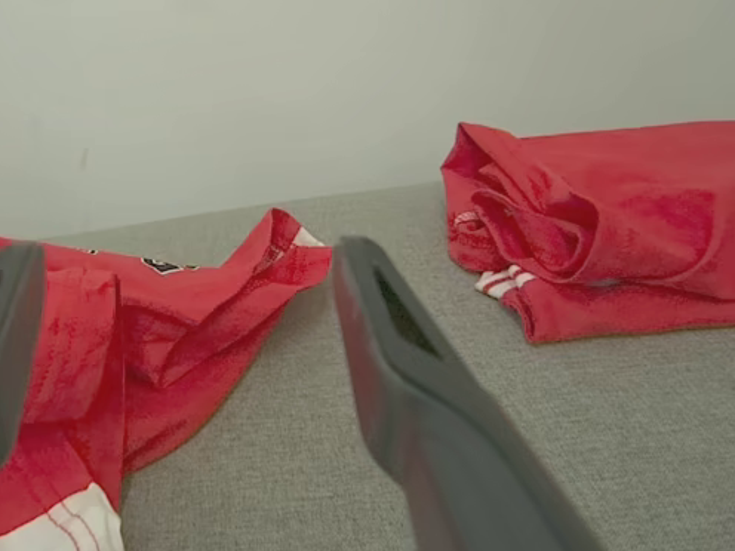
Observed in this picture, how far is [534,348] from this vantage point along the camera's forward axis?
317 millimetres

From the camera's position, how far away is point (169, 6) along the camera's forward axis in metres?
0.53

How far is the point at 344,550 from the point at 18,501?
0.330ft

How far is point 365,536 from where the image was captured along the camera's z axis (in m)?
0.24

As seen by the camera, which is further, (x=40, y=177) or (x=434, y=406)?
(x=40, y=177)

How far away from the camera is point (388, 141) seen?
610 mm

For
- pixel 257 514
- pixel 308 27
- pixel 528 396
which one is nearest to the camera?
pixel 257 514

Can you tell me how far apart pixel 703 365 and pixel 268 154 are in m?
0.38

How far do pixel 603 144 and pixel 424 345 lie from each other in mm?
348

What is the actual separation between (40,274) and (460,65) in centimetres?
53.0

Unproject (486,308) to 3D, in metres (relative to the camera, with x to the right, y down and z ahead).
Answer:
(0.050, 0.014, 0.341)

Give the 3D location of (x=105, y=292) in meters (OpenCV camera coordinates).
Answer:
(-0.086, 0.007, 0.236)

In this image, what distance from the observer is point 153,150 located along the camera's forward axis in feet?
1.90

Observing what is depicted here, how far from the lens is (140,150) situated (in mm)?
578

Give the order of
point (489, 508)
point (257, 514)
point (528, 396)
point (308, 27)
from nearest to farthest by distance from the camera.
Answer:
point (489, 508)
point (257, 514)
point (528, 396)
point (308, 27)

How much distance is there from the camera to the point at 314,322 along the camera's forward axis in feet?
1.10

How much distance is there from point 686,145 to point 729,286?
11.0 cm

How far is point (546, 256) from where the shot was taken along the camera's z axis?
0.33m

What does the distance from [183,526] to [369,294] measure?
0.18 m

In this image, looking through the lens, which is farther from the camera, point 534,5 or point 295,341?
point 534,5

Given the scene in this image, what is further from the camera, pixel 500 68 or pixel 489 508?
pixel 500 68

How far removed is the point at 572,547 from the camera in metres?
0.07

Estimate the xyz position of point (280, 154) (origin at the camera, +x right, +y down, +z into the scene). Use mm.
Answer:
(-70, -99, 600)
